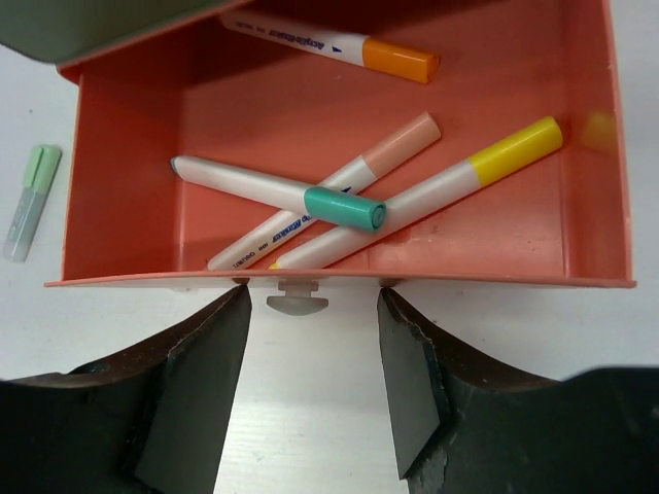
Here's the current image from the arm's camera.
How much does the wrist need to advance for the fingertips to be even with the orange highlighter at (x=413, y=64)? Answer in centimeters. About 8.4 cm.
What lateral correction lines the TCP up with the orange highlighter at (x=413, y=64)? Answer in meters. Right 0.040 m.
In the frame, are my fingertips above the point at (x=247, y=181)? No.
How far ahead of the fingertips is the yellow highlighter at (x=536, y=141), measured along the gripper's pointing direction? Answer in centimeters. About 4.1 cm.
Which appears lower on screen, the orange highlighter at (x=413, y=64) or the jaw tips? The jaw tips.
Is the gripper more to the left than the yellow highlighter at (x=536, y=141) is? Yes.
